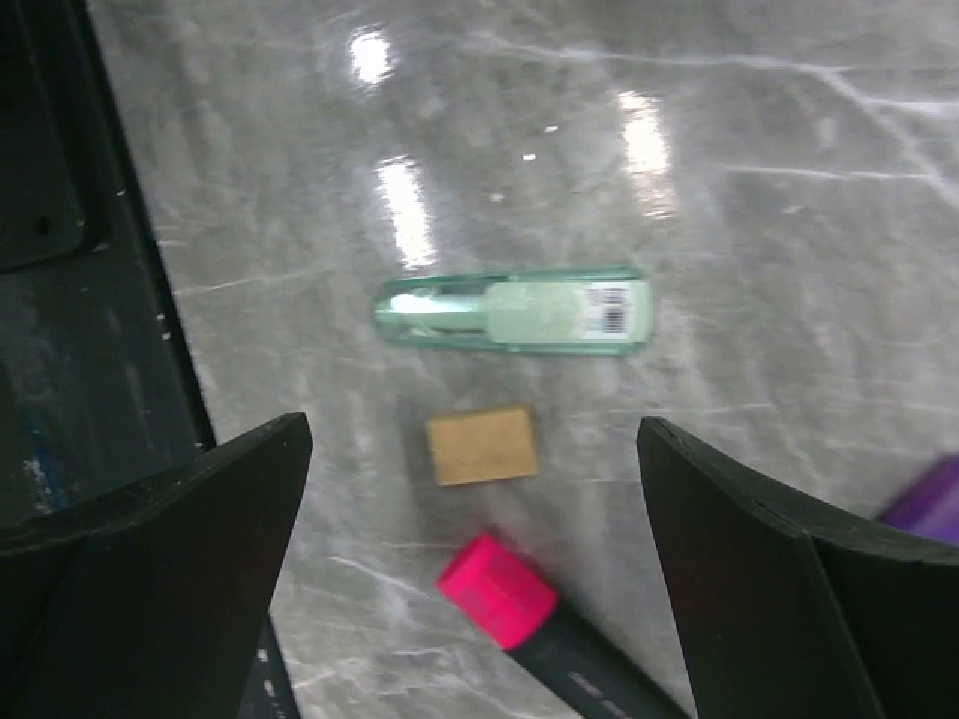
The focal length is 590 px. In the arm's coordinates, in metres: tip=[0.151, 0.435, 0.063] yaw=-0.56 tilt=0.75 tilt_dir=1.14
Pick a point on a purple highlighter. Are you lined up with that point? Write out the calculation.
Purple highlighter: pixel (926, 510)
Where the gripper would land if it went straight down: (494, 392)
Gap right in the picture ≈ 0.131 m
Gap up in the picture ≈ -0.030 m
Picture right, in the arm's axes = (cos(yaw), sin(yaw)) = (cos(-0.56), sin(-0.56)) = (0.847, -0.531)
Picture up, in the arm's axes = (-sin(yaw), cos(yaw)) = (0.531, 0.847)
Move = gap right · picture right + gap up · picture up = 0.131 · (0.847, -0.531) + (-0.030) · (0.531, 0.847) = (0.095, -0.095) m
Goal = tip + move = (0.151, 0.435) + (0.095, -0.095) = (0.246, 0.340) m
Distance to move = √(0.095² + (-0.095)²) = 0.134 m
Lined up (within 0.02 m)? 0.134 ≥ 0.02, so no
